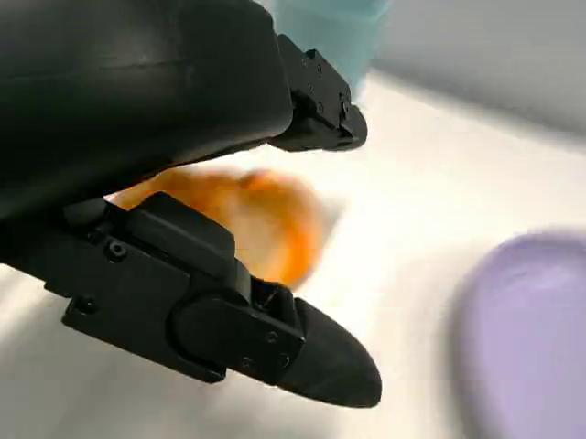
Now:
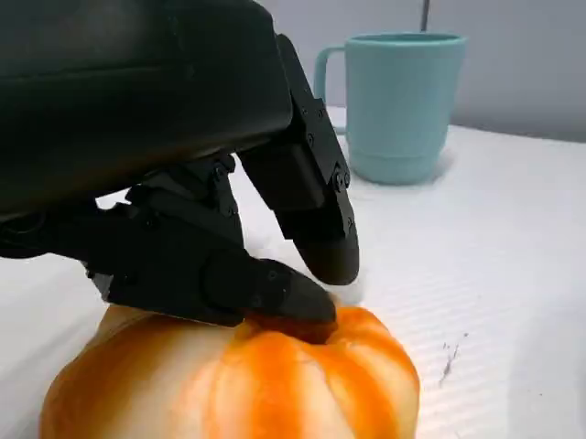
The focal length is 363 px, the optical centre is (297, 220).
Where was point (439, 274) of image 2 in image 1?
[328, 237]
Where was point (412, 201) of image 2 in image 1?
[314, 164]
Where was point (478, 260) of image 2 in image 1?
[358, 226]
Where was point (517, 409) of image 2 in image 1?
[364, 340]
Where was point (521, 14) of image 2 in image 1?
out of view
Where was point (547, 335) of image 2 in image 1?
[392, 288]
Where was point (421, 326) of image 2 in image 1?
[310, 280]
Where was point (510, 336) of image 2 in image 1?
[369, 289]
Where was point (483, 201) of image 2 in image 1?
[370, 171]
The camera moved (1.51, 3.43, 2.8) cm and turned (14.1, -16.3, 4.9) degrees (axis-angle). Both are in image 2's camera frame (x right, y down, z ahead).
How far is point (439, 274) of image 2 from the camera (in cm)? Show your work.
In image 1: (328, 237)
Lens distortion: small
Without the rotation = (328, 237) rotated by (-14.1, 16.3, -4.9) degrees = (448, 327)
Shift in y = 327 - 274 = 53 px
Pixels from centre = 327 - 220 = 107 px
Depth = (focal length × move down - pixels from centre × move ahead) / shift = (363 × 3.43 - 107 × 2.8) / 53 = (1245.09 - 299.6) / 53 = 945.49 / 53 = 17.8 cm
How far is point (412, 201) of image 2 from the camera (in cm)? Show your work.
In image 1: (314, 164)
Lens distortion: small
Without the rotation = (314, 164) rotated by (-14.1, 16.3, -4.9) degrees = (420, 248)
Shift in y = 248 - 201 = 47 px
Pixels from centre = 248 - 220 = 28 px
Depth = (focal length × move down - pixels from centre × move ahead) / shift = (363 × 3.43 - 28 × 2.8) / 47 = (1245.09 - 78.4) / 47 = 1166.69 / 47 = 24.8 cm
